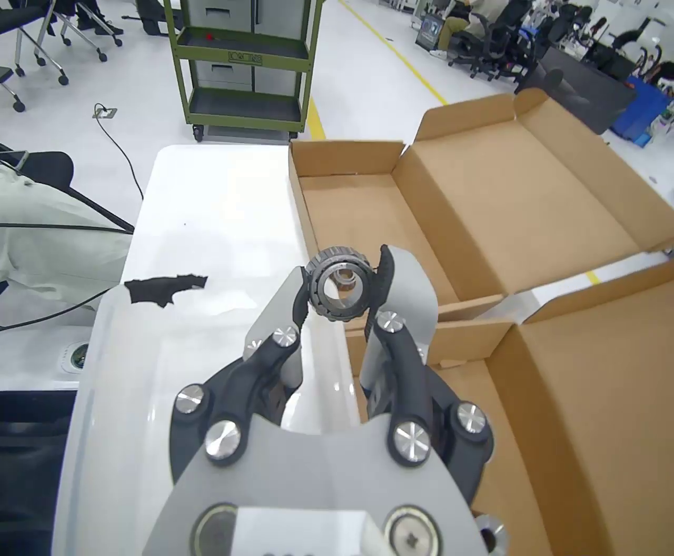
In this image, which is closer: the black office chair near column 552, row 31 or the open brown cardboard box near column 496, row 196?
The open brown cardboard box
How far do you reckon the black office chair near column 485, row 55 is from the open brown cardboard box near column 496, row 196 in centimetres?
403.5cm
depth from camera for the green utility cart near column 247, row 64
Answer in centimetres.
113.3cm
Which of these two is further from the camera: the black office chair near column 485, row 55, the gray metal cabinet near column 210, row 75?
The black office chair
